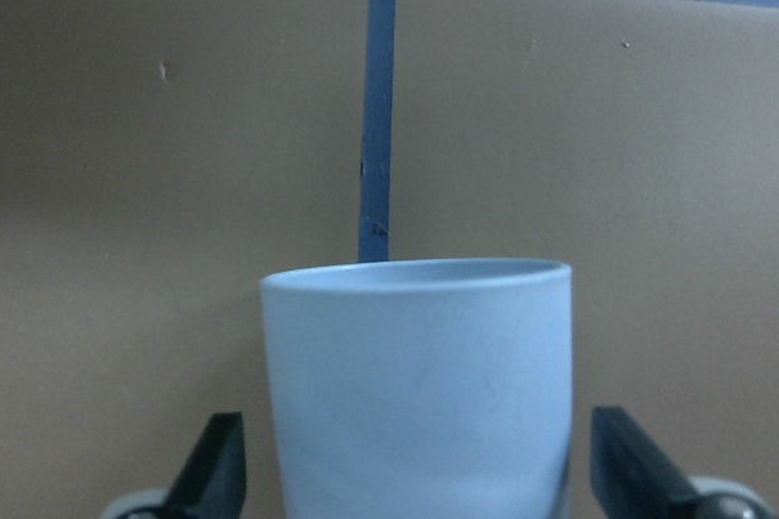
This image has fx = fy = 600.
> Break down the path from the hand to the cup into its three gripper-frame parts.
0.0 cm to the right, 2.3 cm up, 2.4 cm back
